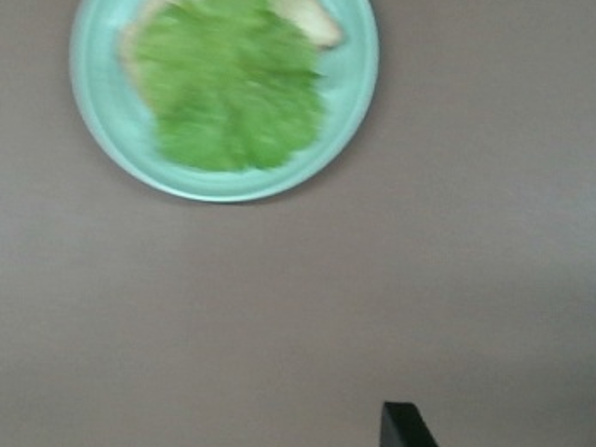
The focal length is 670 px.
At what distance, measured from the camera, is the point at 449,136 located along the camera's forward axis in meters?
0.455

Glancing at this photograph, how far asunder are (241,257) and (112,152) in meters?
0.111

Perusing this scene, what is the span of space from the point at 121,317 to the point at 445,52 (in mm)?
283

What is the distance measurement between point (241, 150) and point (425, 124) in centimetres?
12.5

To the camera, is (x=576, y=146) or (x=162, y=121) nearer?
(x=162, y=121)

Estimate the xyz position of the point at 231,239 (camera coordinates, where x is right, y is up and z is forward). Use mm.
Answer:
(-46, -11, 449)

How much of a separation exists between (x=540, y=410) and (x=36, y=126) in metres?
0.385

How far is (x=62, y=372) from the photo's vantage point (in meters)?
0.442

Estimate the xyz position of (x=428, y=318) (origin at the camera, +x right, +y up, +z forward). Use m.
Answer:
(0.084, -0.062, 0.450)

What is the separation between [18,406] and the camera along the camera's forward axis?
0.440m

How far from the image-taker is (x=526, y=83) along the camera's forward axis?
457mm

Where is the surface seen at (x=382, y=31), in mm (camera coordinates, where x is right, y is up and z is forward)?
(57, 131, 457)

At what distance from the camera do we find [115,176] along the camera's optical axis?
449 millimetres

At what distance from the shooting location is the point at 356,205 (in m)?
0.452

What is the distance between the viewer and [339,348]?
0.448 meters

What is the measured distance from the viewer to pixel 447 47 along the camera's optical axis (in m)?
0.457

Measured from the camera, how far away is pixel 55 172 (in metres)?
0.448

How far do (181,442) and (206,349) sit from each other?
63 millimetres

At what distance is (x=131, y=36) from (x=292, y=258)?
0.600 feet
